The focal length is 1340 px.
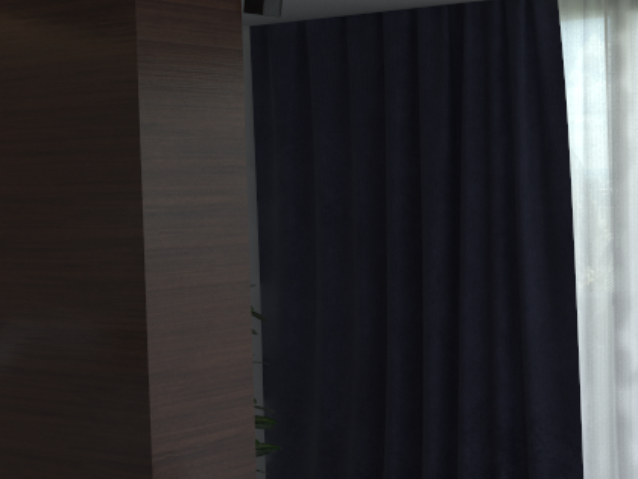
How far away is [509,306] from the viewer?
207 inches

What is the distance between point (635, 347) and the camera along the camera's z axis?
4.96 metres

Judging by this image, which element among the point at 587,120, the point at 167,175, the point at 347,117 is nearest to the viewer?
the point at 167,175

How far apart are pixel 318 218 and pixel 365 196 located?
0.86ft

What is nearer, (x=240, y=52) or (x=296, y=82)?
(x=240, y=52)

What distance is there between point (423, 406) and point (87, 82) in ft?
6.63

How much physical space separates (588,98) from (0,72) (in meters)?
2.10

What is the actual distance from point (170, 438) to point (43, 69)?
1.23 metres

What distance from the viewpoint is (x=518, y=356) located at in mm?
5265

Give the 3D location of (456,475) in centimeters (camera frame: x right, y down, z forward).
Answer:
(56, 97, 548)

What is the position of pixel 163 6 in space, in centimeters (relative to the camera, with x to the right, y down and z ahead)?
(-47, -71, 419)

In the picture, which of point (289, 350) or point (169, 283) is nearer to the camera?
point (169, 283)

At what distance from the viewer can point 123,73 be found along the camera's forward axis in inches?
163

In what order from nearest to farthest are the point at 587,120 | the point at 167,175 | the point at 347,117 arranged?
the point at 167,175 < the point at 587,120 < the point at 347,117

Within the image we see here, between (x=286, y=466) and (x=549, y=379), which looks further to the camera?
(x=286, y=466)

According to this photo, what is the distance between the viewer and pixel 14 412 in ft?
15.0

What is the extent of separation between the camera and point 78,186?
431 cm

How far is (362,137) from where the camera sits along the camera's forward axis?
5.62 metres

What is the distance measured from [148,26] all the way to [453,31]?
1621 millimetres

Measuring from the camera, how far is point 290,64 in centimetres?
585

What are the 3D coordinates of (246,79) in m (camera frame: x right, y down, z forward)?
(-0.31, -0.70, 5.99)

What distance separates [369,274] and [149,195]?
5.54ft

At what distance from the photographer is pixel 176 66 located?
423cm
